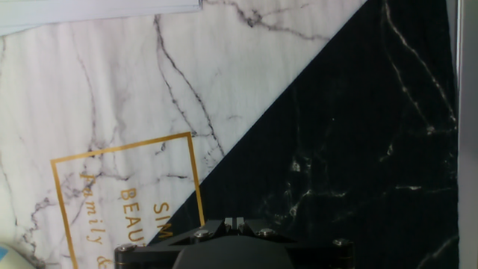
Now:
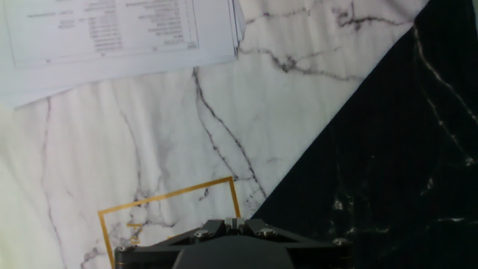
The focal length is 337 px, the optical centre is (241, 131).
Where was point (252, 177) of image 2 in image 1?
[210, 134]
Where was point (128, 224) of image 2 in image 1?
[81, 175]
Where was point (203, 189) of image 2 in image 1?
[160, 143]
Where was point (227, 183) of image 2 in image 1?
[185, 138]
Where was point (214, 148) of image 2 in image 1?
[173, 101]
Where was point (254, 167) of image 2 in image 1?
[213, 124]
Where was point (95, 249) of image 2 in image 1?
[46, 199]
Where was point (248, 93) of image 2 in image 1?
[211, 46]
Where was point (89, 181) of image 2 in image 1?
[42, 127]
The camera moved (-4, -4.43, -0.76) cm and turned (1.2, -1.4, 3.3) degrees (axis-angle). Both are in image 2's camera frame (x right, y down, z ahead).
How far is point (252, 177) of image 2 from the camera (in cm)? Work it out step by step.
In image 1: (210, 134)
Lens distortion: small
With the camera's turn undone = (210, 134) rotated by (-1.2, 1.4, -3.3) degrees = (219, 143)
Shift in y = 143 - 177 = -34 px
Pixels from centre = 143 - 131 = 12 px
Depth = (focal length · move down - pixels from centre · move ahead) / shift = (337 · (-4.43) - 12 · (-0.76)) / (-34) = (-1492.91 - (-9.12)) / (-34) = -1483.79 / (-34) = 43.6 cm
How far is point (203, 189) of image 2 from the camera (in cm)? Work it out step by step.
In image 1: (160, 143)
Lens distortion: small
With the camera's turn undone = (160, 143) rotated by (-1.2, 1.4, -3.3) degrees = (170, 154)
Shift in y = 154 - 189 = -35 px
Pixels from centre = 154 - 131 = 23 px
Depth = (focal length · move down - pixels from centre · move ahead) / shift = (337 · (-4.43) - 23 · (-0.76)) / (-35) = (-1492.91 - (-17.48)) / (-35) = -1475.43 / (-35) = 42.2 cm
